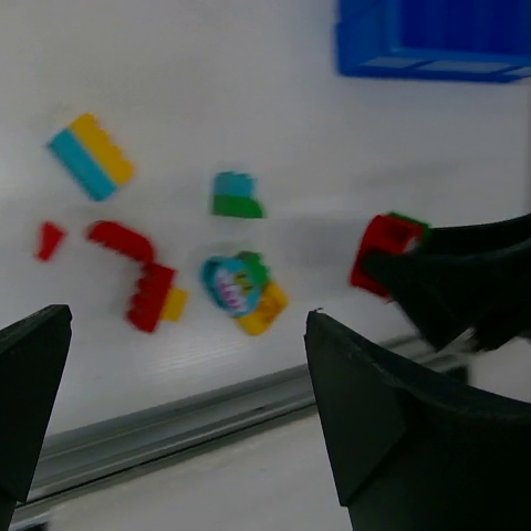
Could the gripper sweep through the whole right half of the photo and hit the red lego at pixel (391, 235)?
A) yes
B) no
A) yes
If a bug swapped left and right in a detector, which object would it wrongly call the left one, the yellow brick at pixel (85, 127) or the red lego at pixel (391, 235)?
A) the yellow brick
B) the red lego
B) the red lego
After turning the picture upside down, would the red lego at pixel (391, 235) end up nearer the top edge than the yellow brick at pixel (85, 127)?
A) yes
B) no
A) yes
